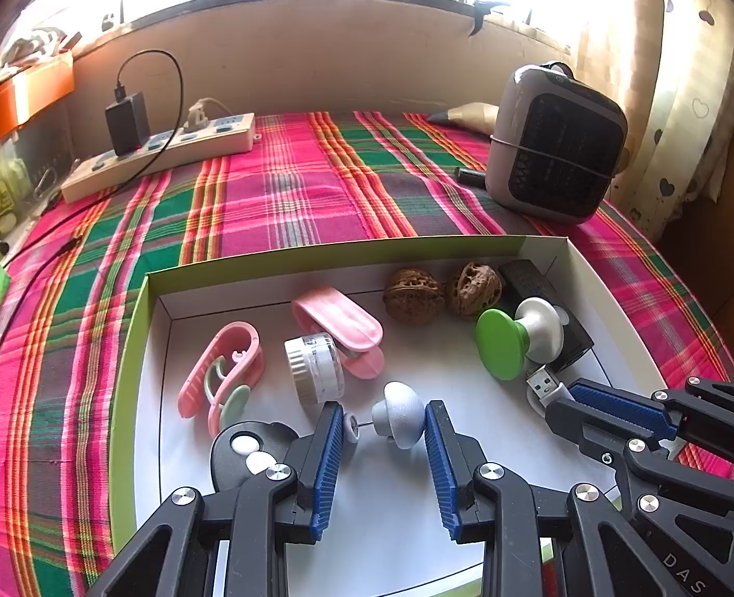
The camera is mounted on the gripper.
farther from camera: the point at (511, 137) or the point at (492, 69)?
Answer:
The point at (492, 69).
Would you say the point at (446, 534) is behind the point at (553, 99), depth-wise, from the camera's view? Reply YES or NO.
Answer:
NO.
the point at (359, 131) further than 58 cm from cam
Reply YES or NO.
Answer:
NO.
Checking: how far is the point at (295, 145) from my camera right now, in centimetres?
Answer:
31.0 cm.
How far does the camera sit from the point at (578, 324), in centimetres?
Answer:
14.1 cm.
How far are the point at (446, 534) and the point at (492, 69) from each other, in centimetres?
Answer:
63.0 cm.
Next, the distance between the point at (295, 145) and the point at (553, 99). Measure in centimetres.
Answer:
25.0 cm.
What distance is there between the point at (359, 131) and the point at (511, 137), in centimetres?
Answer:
20.4 cm.
